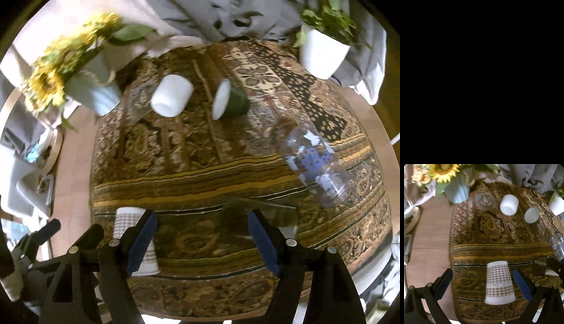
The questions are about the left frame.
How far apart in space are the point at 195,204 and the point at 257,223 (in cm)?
13.6

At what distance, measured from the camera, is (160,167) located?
255 mm

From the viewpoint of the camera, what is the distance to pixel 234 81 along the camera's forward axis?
0.301m

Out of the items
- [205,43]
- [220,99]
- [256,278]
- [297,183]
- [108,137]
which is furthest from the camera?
[205,43]

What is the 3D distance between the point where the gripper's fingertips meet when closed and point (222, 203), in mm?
94

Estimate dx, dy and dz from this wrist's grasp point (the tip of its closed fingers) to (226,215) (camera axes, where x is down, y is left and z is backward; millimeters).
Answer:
(27, -33, -82)

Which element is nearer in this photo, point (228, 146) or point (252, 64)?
point (228, 146)

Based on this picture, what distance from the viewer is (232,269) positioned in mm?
183

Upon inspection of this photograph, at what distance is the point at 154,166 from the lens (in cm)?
25.8

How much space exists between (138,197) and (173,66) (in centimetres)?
36.2

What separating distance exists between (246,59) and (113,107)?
0.386m

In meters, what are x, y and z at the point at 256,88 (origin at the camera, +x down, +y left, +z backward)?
(-0.181, -0.118, -0.285)

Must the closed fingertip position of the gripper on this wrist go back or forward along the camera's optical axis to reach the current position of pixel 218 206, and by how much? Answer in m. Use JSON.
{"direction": "forward", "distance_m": 0.089}

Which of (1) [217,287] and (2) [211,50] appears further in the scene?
(2) [211,50]

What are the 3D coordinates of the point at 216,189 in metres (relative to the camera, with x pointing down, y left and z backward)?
(0.027, -0.023, -0.227)

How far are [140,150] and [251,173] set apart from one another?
7.94 inches

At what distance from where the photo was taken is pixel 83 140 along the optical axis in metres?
0.331

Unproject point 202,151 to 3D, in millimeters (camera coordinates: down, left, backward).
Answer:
(-33, -1, -252)

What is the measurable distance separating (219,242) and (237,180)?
0.311ft

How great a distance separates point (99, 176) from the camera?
0.274m

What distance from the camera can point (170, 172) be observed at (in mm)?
249

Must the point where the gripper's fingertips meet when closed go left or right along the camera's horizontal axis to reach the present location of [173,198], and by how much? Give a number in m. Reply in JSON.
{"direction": "left", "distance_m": 0.045}

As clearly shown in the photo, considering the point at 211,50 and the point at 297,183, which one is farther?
the point at 211,50

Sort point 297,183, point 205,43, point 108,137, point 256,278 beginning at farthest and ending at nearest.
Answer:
point 205,43 > point 108,137 > point 297,183 > point 256,278

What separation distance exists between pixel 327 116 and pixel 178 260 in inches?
15.70

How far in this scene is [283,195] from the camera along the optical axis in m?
0.206

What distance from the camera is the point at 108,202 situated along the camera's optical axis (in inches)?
9.84
